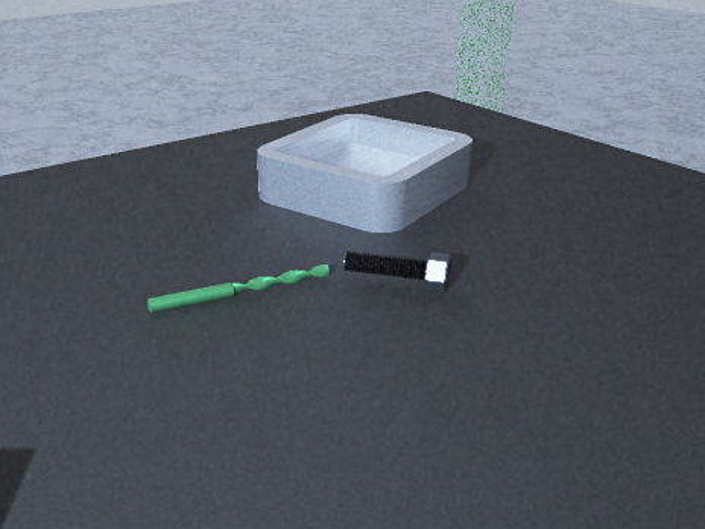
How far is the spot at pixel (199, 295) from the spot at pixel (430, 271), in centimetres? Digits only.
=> 8.5
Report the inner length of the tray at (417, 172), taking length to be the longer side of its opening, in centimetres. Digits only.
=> 6.9
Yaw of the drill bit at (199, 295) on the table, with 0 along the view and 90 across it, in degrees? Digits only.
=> 63
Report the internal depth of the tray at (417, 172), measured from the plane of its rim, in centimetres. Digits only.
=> 1.4
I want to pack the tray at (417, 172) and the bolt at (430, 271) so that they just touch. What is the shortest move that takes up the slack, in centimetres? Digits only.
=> 3.9
